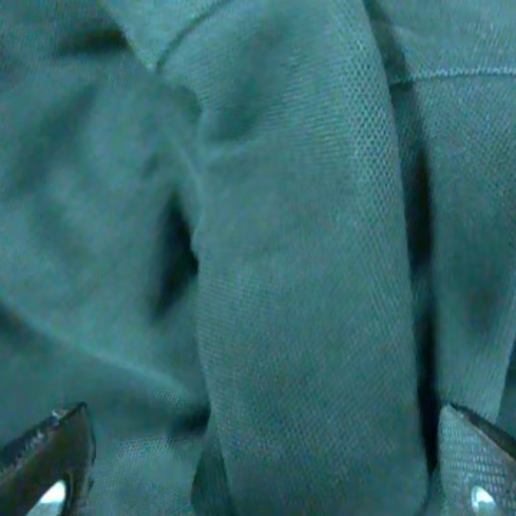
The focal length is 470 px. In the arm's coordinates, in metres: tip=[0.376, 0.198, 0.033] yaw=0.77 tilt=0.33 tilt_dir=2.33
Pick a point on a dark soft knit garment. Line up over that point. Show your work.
Dark soft knit garment: at (271, 222)
Going straight down, the gripper lands at: (274, 412)
Error right in the picture ≈ -0.001 m
Error up in the picture ≈ 0.041 m
Picture right, in the arm's axes = (cos(yaw), sin(yaw)) = (cos(0.77), sin(0.77)) = (0.718, 0.696)
Picture up, in the arm's axes = (-sin(yaw), cos(yaw)) = (-0.696, 0.718)
Move = error right × picture right + error up × picture up = -0.001 × (0.718, 0.696) + 0.041 × (-0.696, 0.718) = (-0.029, 0.029) m
Goal = tip + move = (0.376, 0.198) + (-0.029, 0.029) = (0.347, 0.227) m
Distance to move = √((-0.029)² + 0.029²) = 0.041 m
Lined up before moving (within 0.02 m)? 0.041 ≥ 0.02, so no
